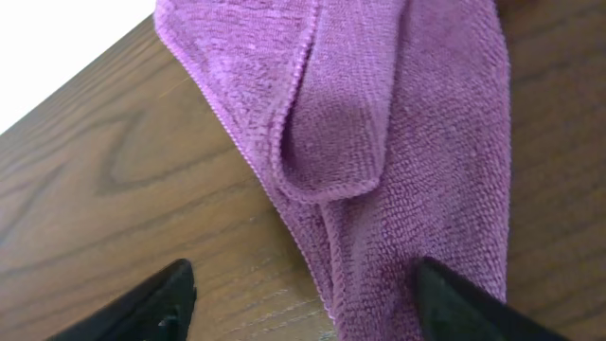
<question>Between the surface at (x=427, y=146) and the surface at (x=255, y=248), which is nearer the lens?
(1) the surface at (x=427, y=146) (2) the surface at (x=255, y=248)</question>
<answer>1</answer>
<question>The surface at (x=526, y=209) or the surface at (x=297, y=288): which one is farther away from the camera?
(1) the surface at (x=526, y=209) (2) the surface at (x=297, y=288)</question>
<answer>2</answer>
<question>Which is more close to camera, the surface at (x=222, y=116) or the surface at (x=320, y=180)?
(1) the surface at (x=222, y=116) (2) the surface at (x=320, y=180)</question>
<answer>2</answer>
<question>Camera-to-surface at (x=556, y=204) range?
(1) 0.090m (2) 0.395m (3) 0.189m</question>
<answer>1</answer>
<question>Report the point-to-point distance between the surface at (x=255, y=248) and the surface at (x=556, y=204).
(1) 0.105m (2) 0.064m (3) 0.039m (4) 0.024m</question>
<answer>1</answer>
